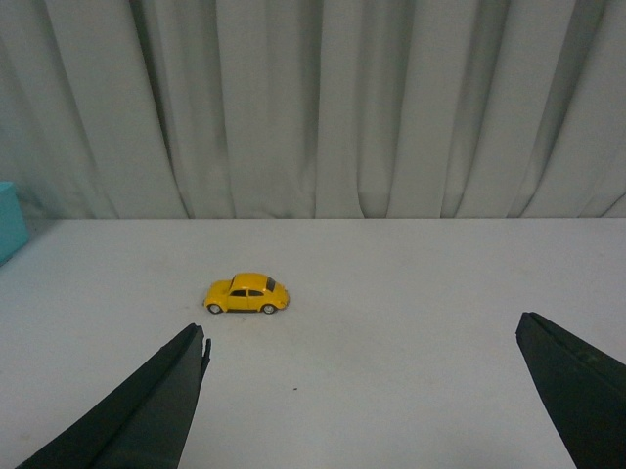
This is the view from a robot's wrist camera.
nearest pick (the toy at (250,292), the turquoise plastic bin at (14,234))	The toy.
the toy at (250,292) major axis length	0.097 m.
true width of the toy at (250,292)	0.046 m.
